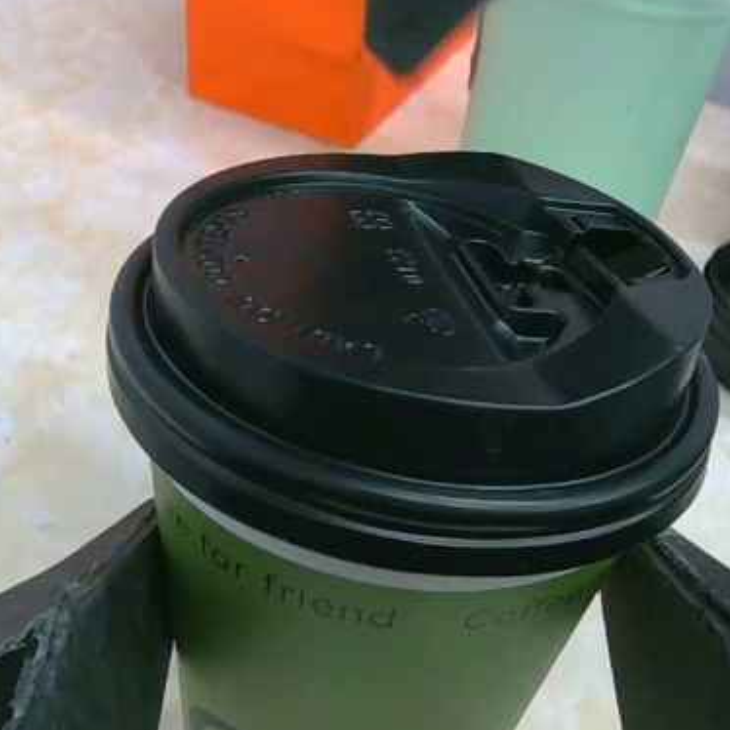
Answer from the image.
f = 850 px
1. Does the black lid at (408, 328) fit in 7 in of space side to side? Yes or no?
Yes.
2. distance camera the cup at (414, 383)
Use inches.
3.5 in.
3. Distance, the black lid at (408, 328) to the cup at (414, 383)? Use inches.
0.5 in.
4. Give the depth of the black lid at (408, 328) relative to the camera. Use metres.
0.099 m.
